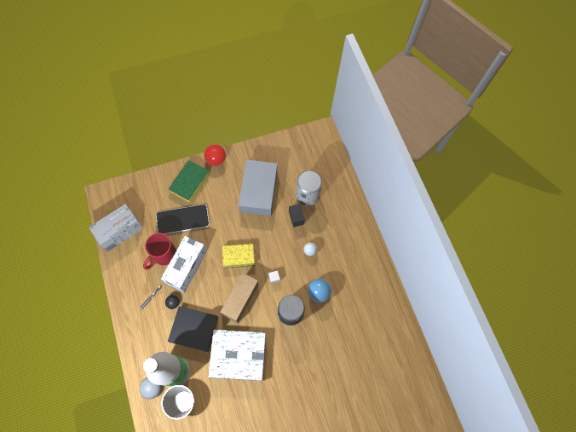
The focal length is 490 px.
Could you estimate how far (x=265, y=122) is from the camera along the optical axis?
105.91 inches

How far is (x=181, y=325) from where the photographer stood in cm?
136.8

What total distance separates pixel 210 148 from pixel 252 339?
1.936 ft

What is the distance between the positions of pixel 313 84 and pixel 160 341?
6.053ft

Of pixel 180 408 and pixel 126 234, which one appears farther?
pixel 126 234

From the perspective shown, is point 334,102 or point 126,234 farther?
point 334,102

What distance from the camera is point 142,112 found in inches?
105.94

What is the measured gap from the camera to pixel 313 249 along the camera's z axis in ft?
4.740

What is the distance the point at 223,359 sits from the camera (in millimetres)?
1329

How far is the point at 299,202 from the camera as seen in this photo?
60.02 inches

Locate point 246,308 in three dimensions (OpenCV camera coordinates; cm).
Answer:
(-11.9, 26.4, 141.8)

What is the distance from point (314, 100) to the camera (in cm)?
274.6

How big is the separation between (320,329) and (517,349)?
53.93 inches

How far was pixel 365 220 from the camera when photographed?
151.9cm

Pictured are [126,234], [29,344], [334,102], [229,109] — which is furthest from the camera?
[229,109]

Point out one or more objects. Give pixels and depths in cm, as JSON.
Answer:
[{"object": "box", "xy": [115, 227], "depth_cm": 141.3}, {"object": "can", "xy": [308, 187], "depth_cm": 143.1}, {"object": "sponge", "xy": [238, 256], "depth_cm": 143.8}, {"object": "block", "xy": [296, 215], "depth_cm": 147.0}]

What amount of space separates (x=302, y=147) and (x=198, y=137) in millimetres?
1192

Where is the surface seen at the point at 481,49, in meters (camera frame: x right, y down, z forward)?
(0.774, -0.664, 1.955)
